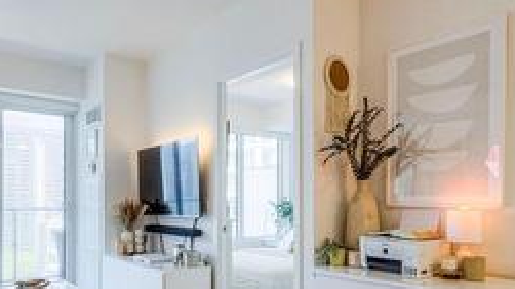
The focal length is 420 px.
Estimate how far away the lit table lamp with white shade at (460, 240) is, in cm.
215.4
